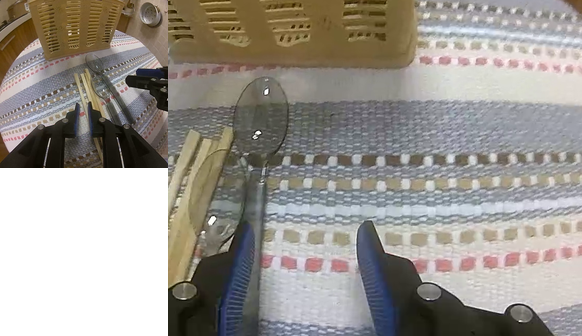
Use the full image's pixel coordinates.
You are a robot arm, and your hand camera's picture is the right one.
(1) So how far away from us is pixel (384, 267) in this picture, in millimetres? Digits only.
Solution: 97
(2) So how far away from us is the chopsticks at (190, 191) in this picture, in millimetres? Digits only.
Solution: 164
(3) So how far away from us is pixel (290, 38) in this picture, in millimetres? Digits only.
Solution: 181
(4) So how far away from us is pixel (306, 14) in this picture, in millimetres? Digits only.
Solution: 158
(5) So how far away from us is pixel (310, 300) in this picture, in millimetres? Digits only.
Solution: 146
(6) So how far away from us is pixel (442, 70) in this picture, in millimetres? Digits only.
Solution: 198
